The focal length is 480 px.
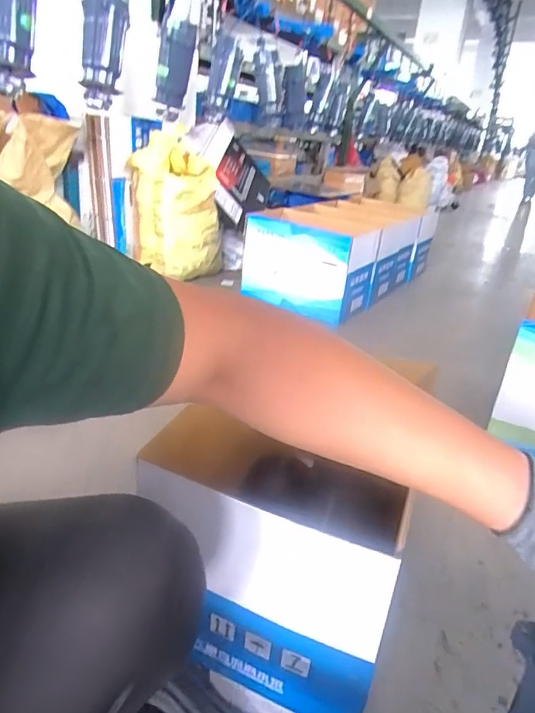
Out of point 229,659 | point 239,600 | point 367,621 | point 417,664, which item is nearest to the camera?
point 367,621

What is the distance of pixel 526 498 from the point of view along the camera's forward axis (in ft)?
1.151

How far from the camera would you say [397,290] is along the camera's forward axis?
2.621m

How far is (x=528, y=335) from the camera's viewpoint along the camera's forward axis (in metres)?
1.133

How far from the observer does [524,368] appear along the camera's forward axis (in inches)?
45.47

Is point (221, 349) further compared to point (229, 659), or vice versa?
point (229, 659)

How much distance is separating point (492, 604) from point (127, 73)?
2259 mm

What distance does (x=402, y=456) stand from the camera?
0.372 m

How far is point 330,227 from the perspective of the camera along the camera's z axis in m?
2.167

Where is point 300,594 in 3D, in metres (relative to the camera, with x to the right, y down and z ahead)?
(0.035, 0.250, 0.524)

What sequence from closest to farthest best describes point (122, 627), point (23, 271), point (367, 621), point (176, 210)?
point (23, 271), point (122, 627), point (367, 621), point (176, 210)

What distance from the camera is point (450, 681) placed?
29.53 inches

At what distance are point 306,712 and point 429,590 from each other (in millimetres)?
375

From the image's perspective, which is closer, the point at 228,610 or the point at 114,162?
the point at 228,610

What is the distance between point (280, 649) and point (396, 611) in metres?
0.361

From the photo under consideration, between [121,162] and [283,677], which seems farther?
[121,162]

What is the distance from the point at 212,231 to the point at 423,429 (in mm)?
1949

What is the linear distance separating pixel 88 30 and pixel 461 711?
6.550 ft

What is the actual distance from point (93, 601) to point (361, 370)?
0.795 ft

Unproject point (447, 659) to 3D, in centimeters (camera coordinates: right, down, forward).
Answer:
(28.5, 47.6, 78.4)

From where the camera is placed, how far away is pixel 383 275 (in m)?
2.317

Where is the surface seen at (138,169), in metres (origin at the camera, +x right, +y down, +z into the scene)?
(-0.579, -0.841, 2.138)

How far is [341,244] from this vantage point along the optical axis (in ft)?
6.336
